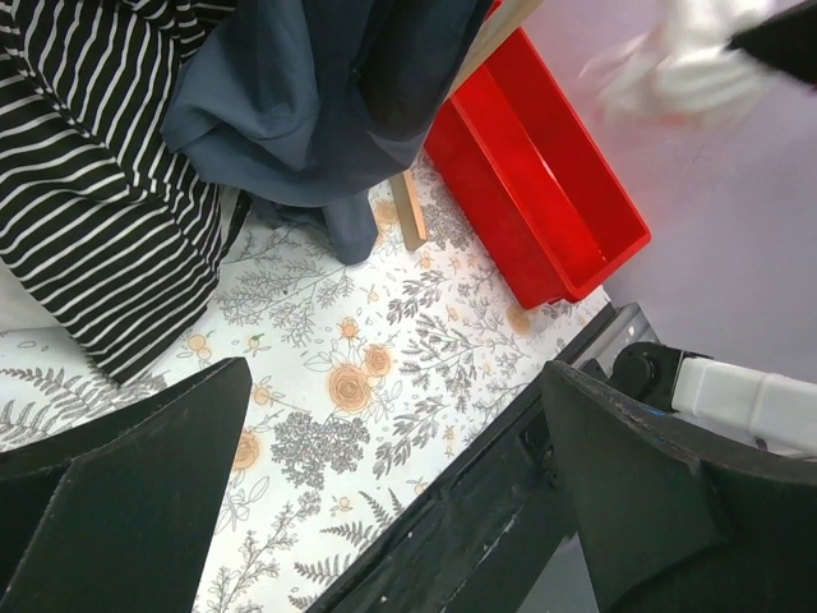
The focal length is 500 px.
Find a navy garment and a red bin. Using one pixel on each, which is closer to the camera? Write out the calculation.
Navy garment: at (308, 101), depth: about 31.2 cm
Red bin: at (554, 217), depth: about 73.9 cm
Depths: 31.2 < 73.9
Answer: navy garment
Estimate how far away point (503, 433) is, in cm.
51.1
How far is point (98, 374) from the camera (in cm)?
31.4
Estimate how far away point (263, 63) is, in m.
0.299
